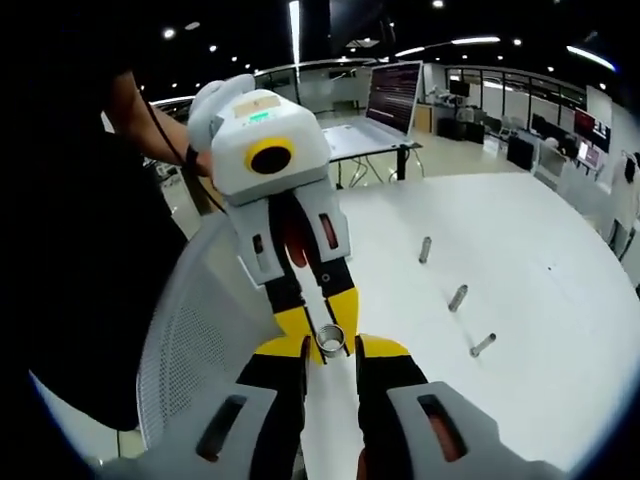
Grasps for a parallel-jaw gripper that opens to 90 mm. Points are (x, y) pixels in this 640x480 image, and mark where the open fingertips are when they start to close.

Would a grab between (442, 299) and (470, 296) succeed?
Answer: Yes

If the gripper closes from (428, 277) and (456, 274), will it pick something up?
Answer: No

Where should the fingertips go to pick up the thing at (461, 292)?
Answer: [[439, 296], [474, 302]]

